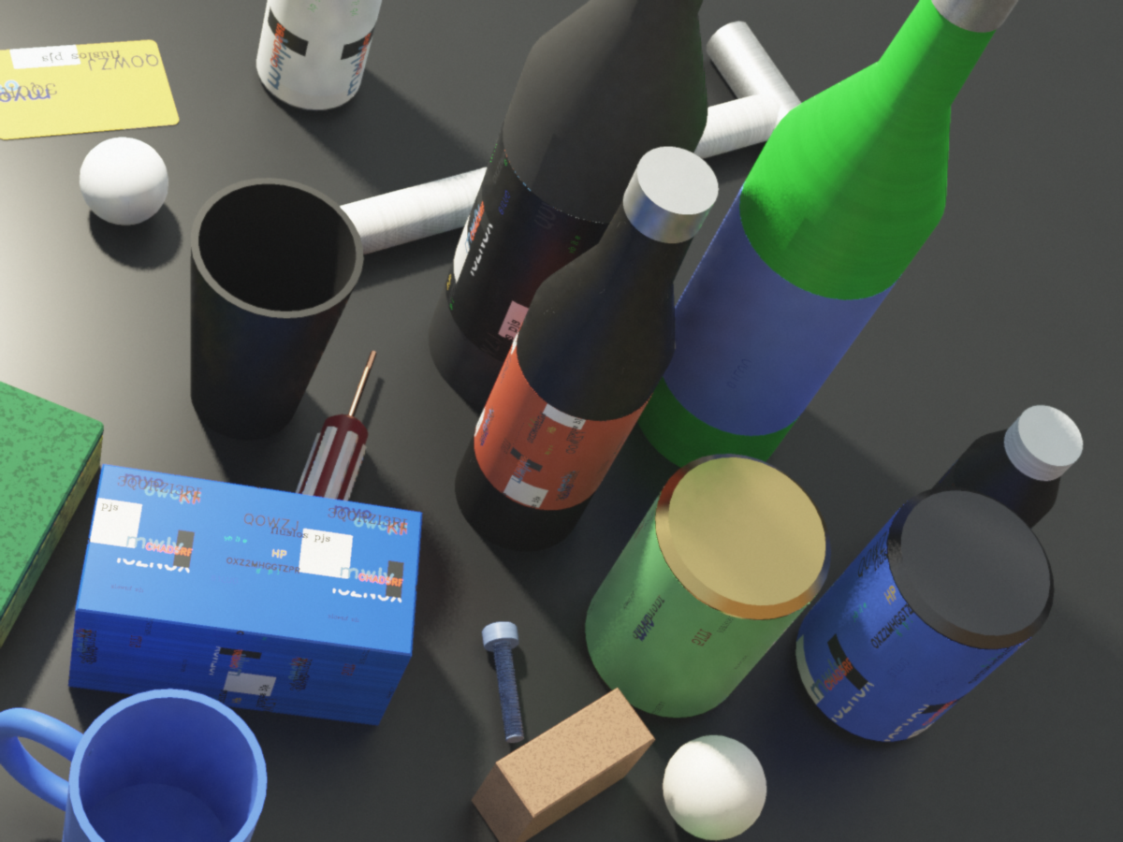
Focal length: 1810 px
Give me the depth of the mug near (146, 770). Use cm. Just the number. 69.7
Is the bottle near (584, 363) more distant from the camera than 120 cm? No
Which of the two, point (358, 311) or the box near (245, 596), is further from the camera? point (358, 311)
farther from camera: point (425, 291) than point (542, 229)? Yes
